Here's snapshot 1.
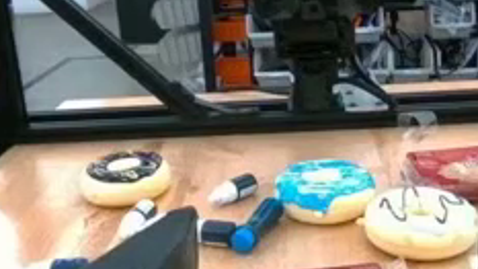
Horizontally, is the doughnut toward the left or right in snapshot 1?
Right.
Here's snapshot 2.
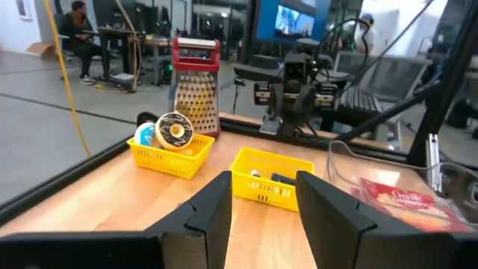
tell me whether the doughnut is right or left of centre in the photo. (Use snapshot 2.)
Left.
